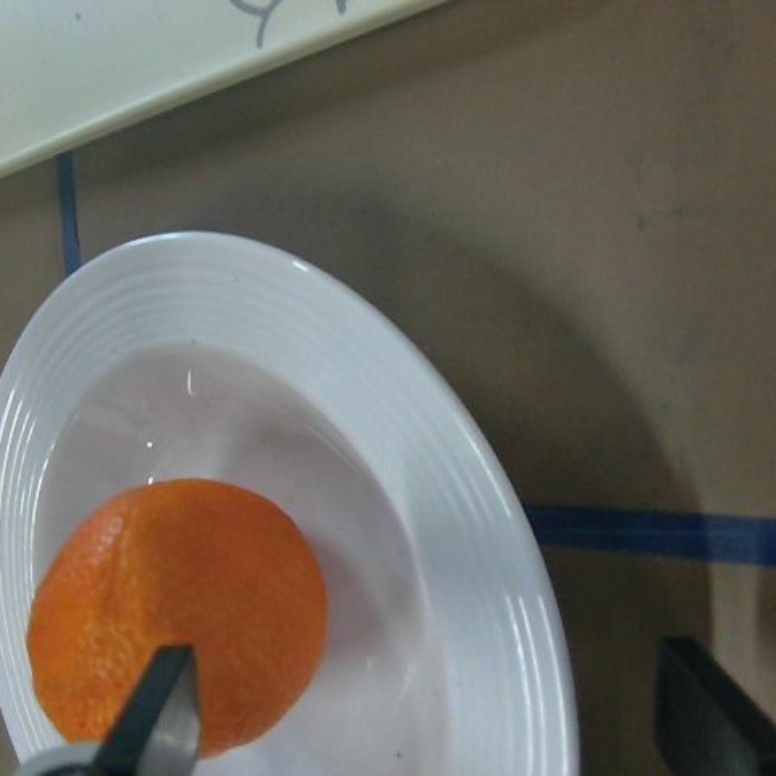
Operator: Imagine arms parked at each side of the frame. Which arm, right or left, would need to stretch less to reach the round plate at [194, 354]?
Robot: left
Operator: If the photo were rotated 180 degrees, which side would the round plate at [194, 354] end up on, right or left?
Robot: right
